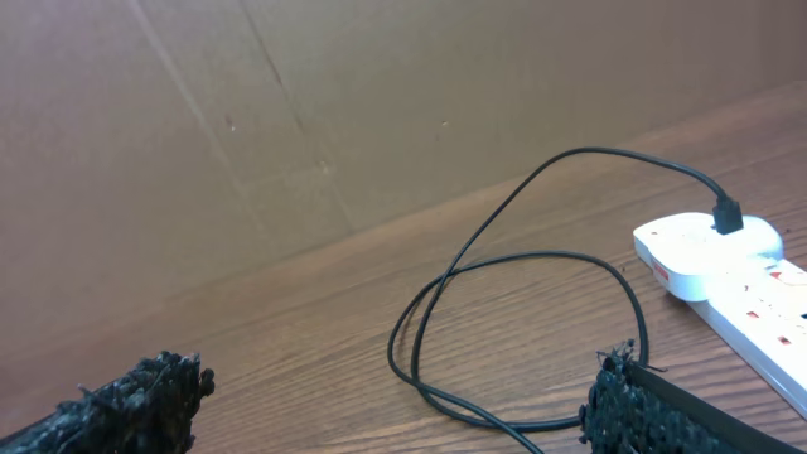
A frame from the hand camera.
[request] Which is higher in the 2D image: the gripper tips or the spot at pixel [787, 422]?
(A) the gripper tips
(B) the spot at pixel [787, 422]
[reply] A
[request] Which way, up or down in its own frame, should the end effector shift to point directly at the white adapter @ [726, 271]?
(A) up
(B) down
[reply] B
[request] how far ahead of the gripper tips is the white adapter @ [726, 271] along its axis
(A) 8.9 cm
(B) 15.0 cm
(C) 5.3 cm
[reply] B
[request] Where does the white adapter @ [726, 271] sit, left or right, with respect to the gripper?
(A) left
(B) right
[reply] B
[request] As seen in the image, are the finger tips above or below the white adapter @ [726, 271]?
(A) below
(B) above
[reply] A
